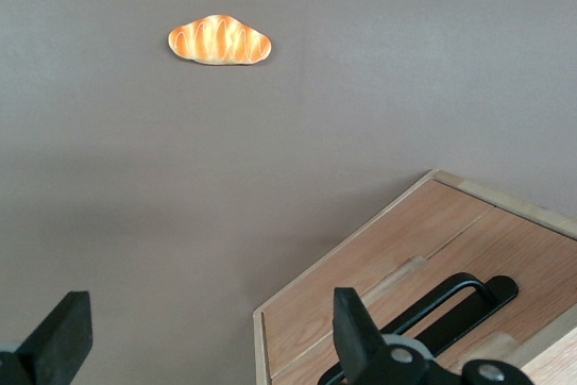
- As a shutter curtain closes across the frame starting from the right, which is hidden last, the handle or the roll?
- The roll.
- If a cloth is pulled across the picture starting from the right edge, which gets covered first: the handle or the roll?
- The handle.
- In a y-up frame laid over the photo, is the y component of the offset vector from the handle toward the roll positive or negative?
- Positive.
